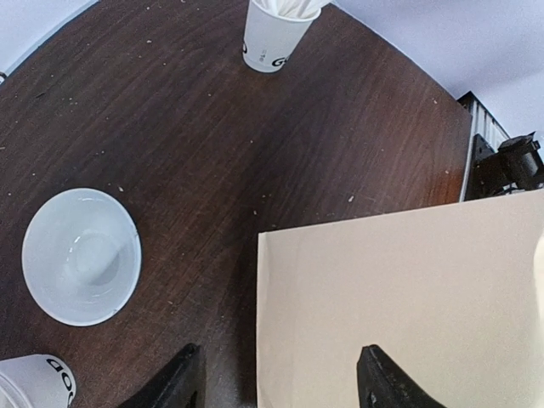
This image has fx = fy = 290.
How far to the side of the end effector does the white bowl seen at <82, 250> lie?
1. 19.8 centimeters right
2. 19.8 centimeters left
2.

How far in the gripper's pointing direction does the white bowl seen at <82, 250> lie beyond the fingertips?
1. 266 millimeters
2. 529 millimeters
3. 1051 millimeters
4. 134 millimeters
4.

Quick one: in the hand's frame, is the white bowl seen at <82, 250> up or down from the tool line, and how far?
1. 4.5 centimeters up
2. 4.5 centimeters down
2.

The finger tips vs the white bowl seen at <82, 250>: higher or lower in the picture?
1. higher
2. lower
2.

